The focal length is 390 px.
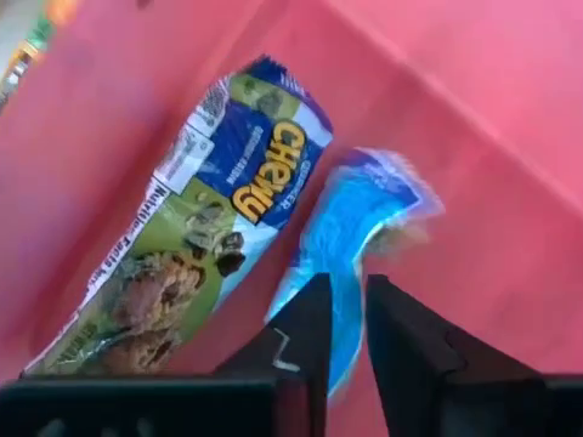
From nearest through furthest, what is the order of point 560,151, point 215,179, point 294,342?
1. point 294,342
2. point 215,179
3. point 560,151

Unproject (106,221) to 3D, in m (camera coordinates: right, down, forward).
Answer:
(-0.062, 0.001, 0.136)

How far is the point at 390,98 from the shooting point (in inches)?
5.61

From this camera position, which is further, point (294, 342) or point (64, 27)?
point (64, 27)

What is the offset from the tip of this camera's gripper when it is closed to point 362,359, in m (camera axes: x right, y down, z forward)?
(0.012, 0.036, 0.045)

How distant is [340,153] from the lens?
0.144m

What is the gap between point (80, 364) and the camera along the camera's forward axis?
0.122 m

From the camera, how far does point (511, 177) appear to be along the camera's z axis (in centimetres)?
15.0

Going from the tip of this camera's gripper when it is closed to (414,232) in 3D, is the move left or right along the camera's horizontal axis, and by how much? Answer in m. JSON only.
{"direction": "right", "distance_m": 0.032}

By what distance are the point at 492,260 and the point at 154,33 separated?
0.494 feet

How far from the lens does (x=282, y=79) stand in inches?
4.71

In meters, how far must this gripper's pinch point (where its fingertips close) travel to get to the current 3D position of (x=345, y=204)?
0.029

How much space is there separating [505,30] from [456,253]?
0.285 ft

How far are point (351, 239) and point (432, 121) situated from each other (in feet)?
0.199

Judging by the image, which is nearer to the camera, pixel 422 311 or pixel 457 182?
pixel 422 311

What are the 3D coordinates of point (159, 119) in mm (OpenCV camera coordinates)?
(-43, -33, 132)

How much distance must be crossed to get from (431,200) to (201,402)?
0.131m

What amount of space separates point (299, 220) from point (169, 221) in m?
0.045

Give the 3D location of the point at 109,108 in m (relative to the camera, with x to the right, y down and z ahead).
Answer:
(-0.059, -0.036, 0.131)

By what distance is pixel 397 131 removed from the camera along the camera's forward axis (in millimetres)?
144

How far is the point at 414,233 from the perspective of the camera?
15.0cm

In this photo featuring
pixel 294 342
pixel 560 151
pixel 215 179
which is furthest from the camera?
pixel 560 151

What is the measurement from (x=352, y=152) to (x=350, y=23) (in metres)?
0.045

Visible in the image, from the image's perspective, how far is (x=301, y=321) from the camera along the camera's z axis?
0.075 metres

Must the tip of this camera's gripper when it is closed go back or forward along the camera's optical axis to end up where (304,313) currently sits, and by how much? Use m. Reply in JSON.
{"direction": "back", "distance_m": 0.031}

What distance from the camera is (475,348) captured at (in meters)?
0.063
